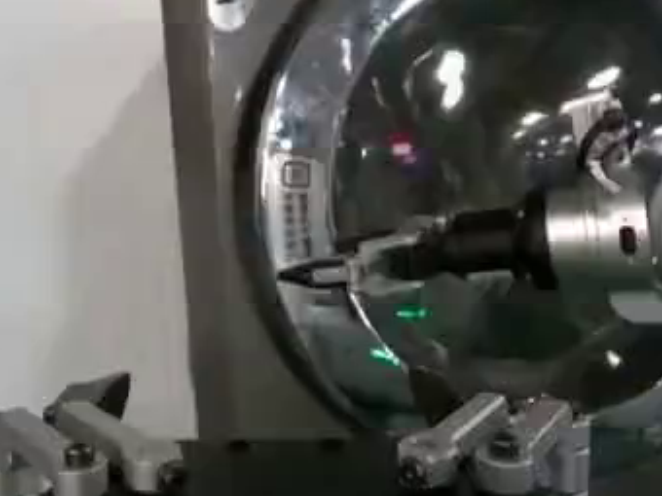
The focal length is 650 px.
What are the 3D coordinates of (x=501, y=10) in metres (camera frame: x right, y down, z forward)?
(0.165, -0.235, 0.655)

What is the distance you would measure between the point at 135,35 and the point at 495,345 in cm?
102.4

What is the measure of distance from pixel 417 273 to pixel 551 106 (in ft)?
1.001

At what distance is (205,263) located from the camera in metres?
0.624

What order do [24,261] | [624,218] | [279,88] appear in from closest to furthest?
1. [624,218]
2. [279,88]
3. [24,261]

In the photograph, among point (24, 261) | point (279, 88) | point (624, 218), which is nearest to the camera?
point (624, 218)

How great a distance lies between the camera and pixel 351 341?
61.2cm

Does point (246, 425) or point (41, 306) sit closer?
point (246, 425)

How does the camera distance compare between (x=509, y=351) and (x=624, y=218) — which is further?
(x=509, y=351)

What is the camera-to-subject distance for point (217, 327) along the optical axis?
62.5 cm

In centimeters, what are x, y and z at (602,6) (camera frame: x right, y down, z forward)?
(26.6, -24.0, 66.9)

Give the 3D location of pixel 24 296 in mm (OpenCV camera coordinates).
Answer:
(-649, 104, 1288)

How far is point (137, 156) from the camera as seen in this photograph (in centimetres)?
131.3

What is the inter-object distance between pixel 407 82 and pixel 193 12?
0.219m

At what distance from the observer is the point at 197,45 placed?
60.7 centimetres

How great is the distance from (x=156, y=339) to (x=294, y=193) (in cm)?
83.2

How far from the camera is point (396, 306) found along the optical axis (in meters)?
0.619

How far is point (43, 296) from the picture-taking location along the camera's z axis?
4.246 ft

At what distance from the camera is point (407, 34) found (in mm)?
630

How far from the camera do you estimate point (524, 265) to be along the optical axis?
1.454 feet

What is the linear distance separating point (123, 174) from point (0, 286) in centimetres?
35.3

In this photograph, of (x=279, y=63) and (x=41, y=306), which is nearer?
(x=279, y=63)

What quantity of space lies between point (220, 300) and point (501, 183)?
30.1 centimetres
